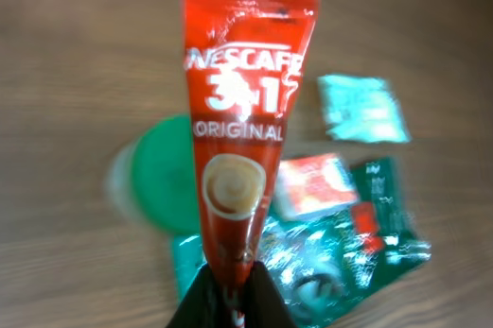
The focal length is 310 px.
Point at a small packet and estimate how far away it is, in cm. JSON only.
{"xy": [361, 109], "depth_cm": 34.1}
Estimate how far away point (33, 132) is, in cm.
20.3
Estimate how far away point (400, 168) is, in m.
0.413
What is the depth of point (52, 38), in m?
0.215
